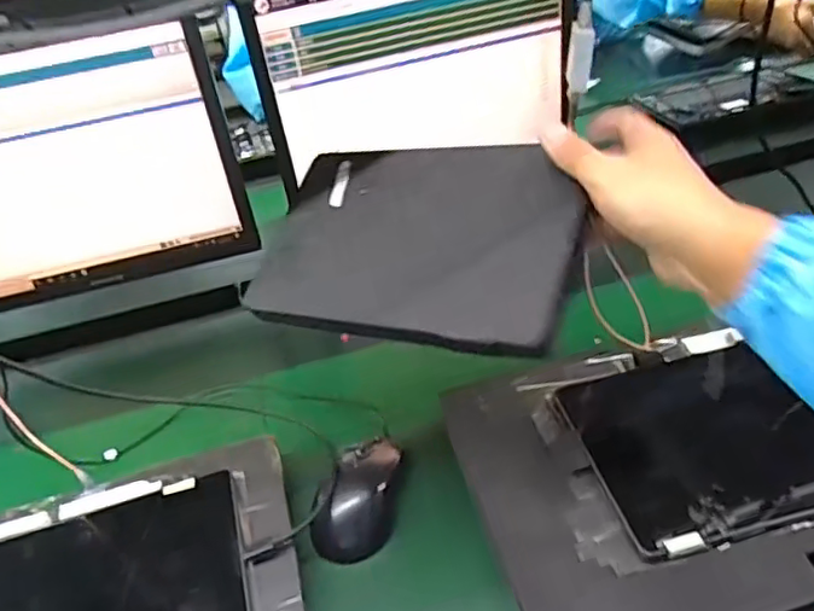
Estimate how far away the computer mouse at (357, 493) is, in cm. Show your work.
Edges: (388, 439), (332, 562)
Real size ≈ 11.0 cm
Apparent size = √((388 - 332)² + (562 - 439)²) = 135 px
Focal length ≈ 690 px
Distance = focal length · real size / apparent size = 690 · 11.0 / 135 = 56.2 cm
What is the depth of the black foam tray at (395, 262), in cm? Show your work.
Edges: (276, 229), (571, 275)
Real size ≈ 21.2 cm
Apparent size = √((571 - 276)² + (275 - 229)²) = 299 px
Distance = focal length · real size / apparent size = 690 · 21.2 / 299 = 48.9 cm
